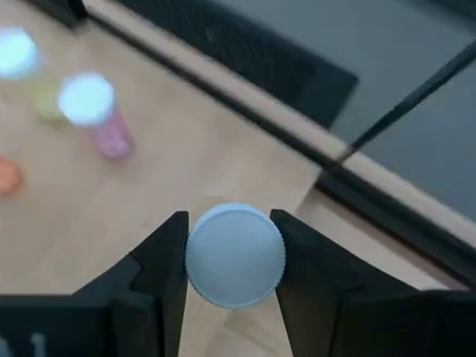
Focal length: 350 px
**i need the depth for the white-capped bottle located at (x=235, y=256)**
Roughly 0.088 m

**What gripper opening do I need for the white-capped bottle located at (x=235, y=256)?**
Roughly 0.025 m

